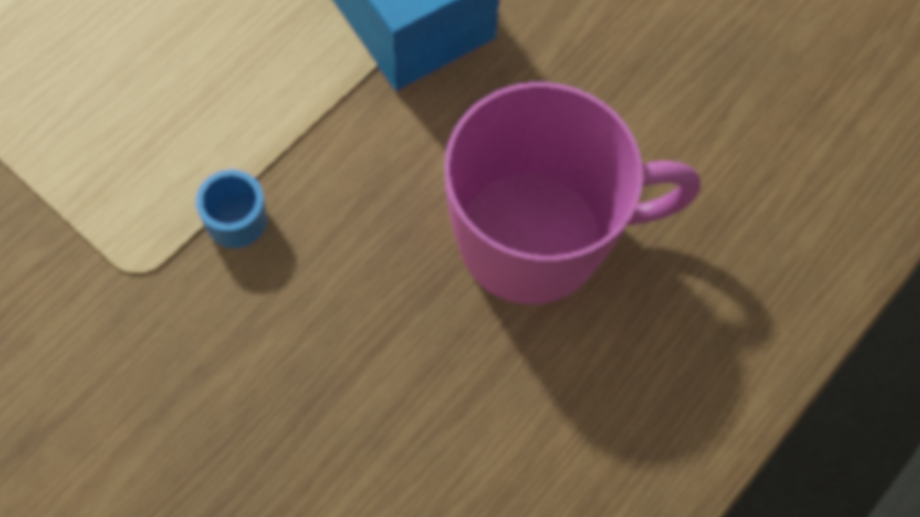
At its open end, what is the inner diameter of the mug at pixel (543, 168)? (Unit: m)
0.083
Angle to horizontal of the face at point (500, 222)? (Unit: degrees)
0
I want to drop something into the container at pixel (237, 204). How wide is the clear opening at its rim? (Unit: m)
0.026
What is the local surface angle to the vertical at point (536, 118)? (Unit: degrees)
5
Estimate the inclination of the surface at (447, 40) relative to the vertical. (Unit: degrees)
0
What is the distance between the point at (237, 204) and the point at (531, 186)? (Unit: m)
0.147
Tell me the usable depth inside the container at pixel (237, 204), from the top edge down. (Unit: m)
0.022
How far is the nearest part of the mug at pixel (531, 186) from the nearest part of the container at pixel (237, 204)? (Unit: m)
0.090
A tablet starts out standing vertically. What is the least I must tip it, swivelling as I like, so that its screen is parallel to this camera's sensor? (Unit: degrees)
68
